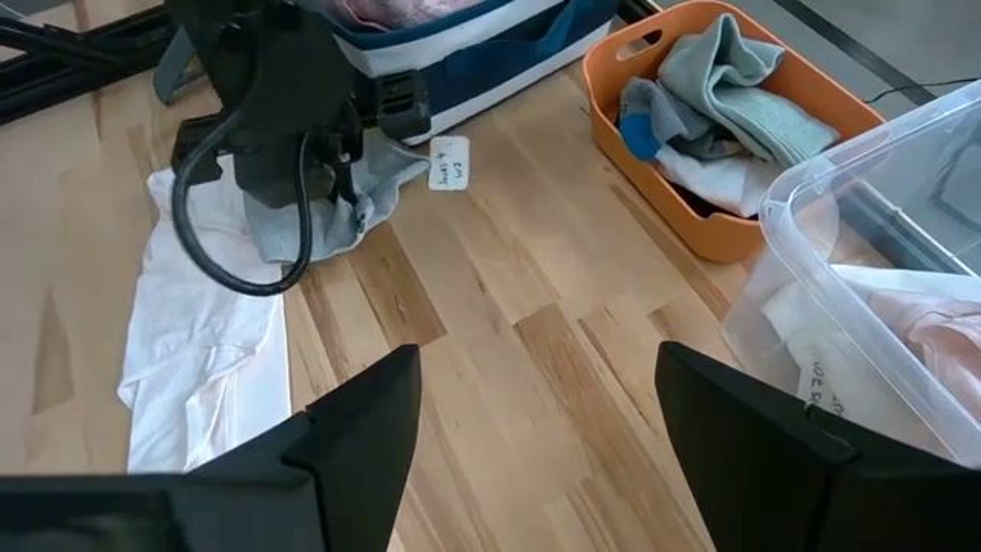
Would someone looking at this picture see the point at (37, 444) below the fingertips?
Yes.
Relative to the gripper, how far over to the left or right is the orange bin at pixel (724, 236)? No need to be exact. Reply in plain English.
Best guess: 147 mm to the right.
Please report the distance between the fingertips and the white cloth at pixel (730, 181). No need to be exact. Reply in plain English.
Distance is 309 mm.
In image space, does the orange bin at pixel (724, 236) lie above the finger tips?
Yes.
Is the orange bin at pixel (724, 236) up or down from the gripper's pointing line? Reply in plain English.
You'd move down.
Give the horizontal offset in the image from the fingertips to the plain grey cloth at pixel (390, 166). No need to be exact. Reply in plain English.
From here, 110 mm to the left.
